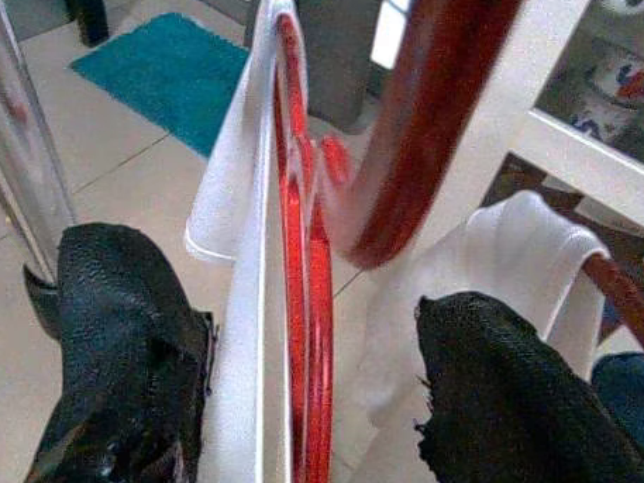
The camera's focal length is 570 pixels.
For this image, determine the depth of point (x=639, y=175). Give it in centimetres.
65.6 centimetres

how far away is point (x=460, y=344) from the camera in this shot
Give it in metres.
0.087 metres

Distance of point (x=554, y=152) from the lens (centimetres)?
69.6 centimetres

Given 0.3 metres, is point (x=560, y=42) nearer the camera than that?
no

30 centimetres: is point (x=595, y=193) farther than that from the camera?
yes

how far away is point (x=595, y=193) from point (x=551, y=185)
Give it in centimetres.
6.1 centimetres

